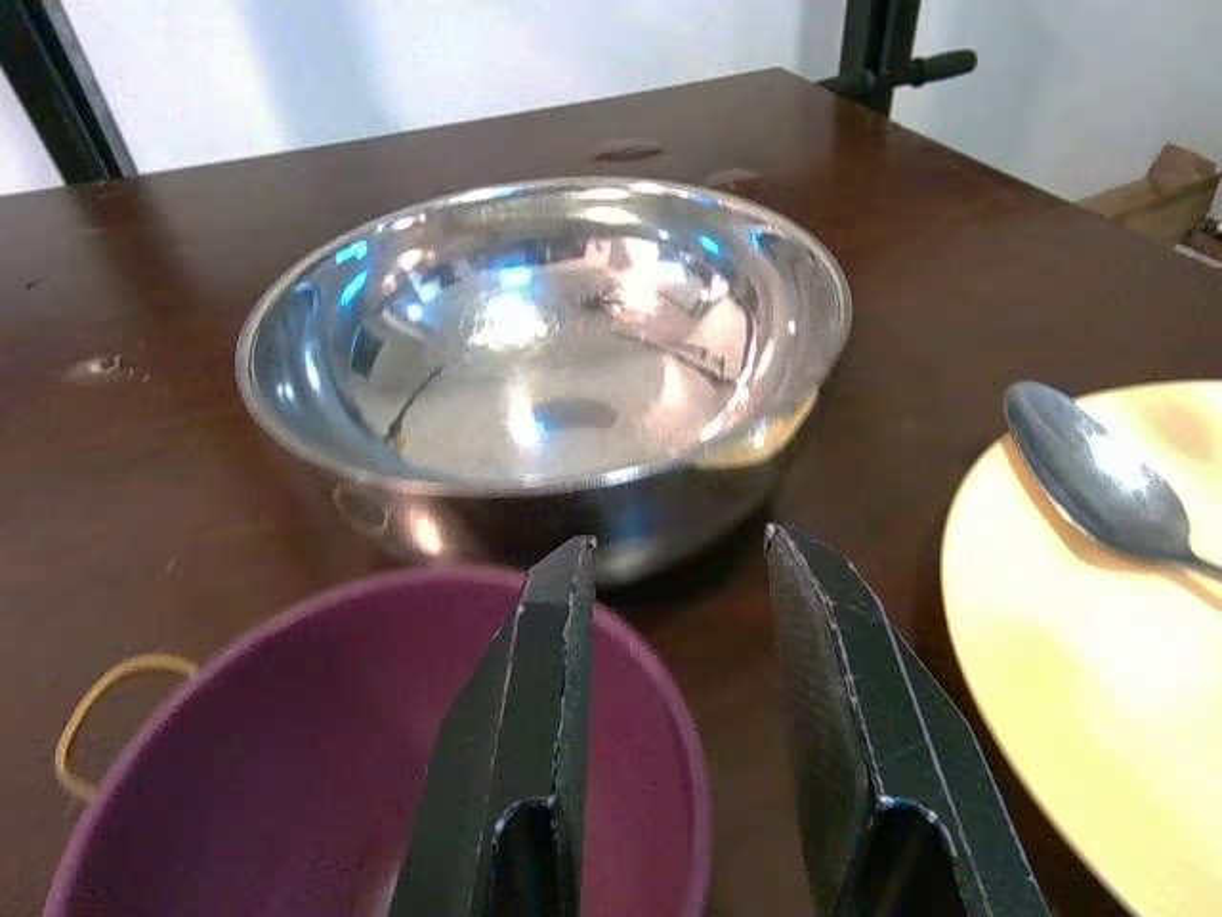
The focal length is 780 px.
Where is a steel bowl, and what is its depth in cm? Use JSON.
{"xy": [545, 365], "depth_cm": 29.6}
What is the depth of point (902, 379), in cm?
31.3
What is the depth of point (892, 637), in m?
0.081
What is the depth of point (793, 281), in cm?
25.9
